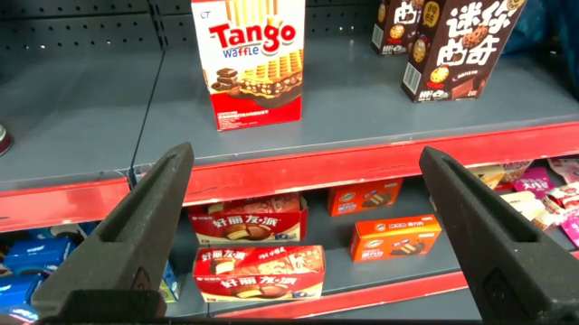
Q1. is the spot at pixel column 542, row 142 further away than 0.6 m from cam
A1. No

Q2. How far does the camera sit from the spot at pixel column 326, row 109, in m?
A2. 0.356 m

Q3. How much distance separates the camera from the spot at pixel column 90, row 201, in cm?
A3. 27.8 cm

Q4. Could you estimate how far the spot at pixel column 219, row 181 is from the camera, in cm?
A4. 29.3 cm

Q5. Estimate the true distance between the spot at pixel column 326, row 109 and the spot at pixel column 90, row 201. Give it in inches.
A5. 10.5 in

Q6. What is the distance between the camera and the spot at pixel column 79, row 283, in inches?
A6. 2.5 in

